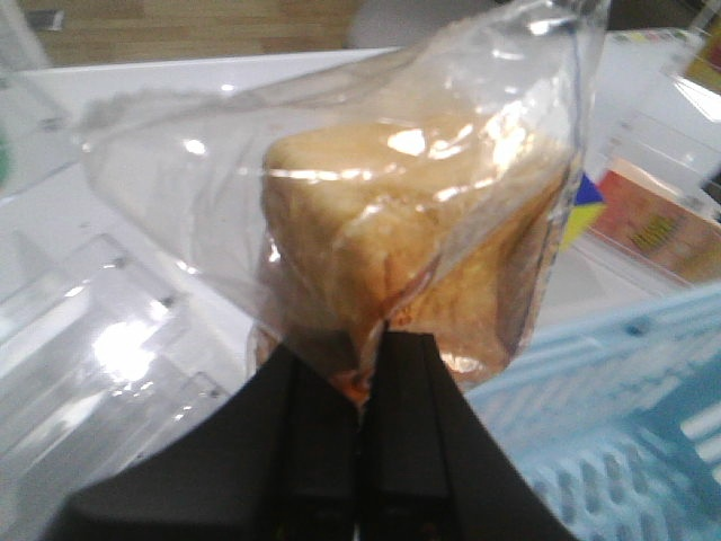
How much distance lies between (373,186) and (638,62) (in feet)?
2.60

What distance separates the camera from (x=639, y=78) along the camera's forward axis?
0.75 m

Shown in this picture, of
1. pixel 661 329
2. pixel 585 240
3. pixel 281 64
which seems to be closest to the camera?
pixel 661 329

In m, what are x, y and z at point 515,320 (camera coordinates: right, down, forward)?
(0.041, 0.020, 0.146)

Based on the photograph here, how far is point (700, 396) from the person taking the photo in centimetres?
40.9

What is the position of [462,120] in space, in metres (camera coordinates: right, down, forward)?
(0.027, -0.034, 0.150)

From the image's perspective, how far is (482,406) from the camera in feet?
0.96

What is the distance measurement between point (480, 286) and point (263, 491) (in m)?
0.08

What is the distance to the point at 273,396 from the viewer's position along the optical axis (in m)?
0.09

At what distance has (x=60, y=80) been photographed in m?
0.60

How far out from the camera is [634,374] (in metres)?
0.35

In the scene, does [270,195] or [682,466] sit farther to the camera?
[682,466]

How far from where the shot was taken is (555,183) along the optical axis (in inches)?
5.47

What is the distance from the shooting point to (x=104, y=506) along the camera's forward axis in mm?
62

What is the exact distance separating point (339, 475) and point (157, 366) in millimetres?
400

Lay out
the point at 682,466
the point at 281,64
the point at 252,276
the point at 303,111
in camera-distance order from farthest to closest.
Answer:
the point at 281,64 → the point at 682,466 → the point at 303,111 → the point at 252,276

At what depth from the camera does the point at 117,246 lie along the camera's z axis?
49.7 centimetres

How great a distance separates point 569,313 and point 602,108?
310 mm

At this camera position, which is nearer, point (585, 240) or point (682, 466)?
point (682, 466)

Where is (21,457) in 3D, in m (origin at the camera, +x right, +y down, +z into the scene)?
(-0.235, 0.147, 0.386)

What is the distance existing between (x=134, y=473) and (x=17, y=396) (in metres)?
0.42

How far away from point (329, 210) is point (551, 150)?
0.205 feet

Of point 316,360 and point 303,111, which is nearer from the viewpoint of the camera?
point 316,360
